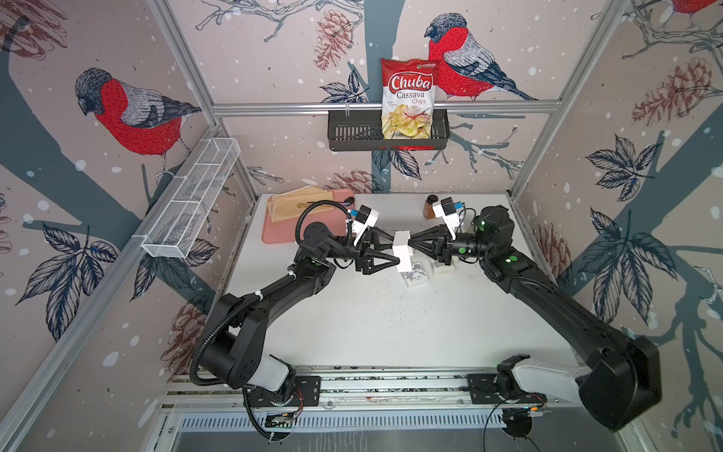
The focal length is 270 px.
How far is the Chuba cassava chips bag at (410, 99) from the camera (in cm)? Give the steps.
Opposite edges: (410, 59), (410, 139)
Real size ≈ 23.8 cm
Apparent size = 139 − 59 = 80 px
Depth = focal length × real size ÷ apparent size = 270 × 23.8 ÷ 80 = 80.3 cm
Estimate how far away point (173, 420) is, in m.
0.716
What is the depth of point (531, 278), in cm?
53.6
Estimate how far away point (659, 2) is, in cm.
62.6
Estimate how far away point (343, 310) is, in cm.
89.2
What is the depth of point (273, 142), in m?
1.074
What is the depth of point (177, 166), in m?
0.802
